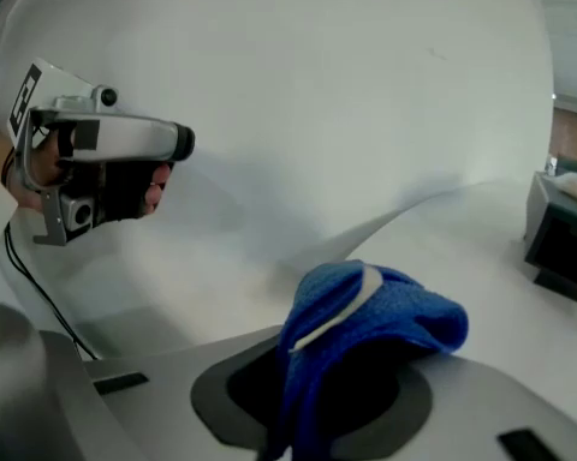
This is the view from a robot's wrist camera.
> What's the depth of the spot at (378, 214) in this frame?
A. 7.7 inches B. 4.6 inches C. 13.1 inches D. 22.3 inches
C
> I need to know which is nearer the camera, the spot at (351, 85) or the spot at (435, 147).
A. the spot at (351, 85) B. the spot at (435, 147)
A
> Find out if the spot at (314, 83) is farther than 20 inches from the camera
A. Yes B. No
B
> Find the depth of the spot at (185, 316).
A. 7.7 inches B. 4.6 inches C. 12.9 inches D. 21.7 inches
C
